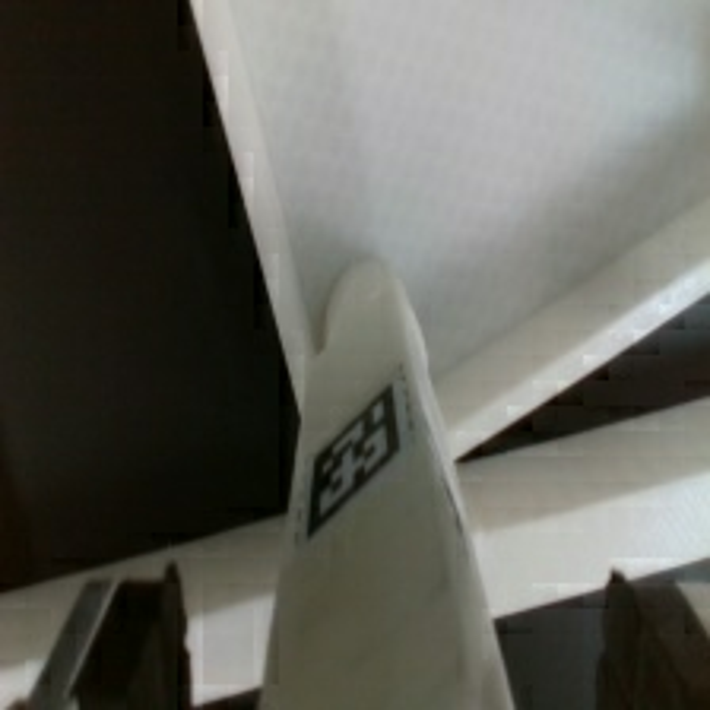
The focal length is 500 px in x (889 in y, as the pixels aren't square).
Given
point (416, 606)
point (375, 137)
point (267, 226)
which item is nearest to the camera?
point (416, 606)

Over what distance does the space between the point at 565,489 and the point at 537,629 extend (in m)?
0.05

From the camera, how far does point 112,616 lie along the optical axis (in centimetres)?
7.6

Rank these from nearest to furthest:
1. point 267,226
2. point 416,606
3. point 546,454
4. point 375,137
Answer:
point 416,606, point 267,226, point 375,137, point 546,454

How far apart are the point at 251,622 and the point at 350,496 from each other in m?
0.09

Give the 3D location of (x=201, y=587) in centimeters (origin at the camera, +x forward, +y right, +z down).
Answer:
(17.6, -5.6, 4.7)

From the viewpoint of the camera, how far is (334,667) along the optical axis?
6.9 centimetres

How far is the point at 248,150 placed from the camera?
0.15m

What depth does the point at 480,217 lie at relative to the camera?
181mm

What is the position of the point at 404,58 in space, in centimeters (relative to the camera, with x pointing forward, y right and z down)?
(16.8, 1.5, -5.5)

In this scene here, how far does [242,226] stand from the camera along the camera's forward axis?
0.575ft

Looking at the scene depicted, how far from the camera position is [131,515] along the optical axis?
0.19 meters

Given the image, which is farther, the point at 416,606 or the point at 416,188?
the point at 416,188

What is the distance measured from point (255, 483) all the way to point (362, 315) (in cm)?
6.9

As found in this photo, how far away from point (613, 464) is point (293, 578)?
0.15 metres

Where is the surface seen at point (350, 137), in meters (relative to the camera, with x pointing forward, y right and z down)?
(0.171, -0.003, -0.041)

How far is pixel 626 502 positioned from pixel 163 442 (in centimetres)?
16.8

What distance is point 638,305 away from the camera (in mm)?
161

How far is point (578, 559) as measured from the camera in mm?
180

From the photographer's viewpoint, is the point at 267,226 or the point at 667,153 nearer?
the point at 267,226

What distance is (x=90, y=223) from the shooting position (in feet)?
0.56

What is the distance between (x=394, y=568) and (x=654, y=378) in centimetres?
16.9
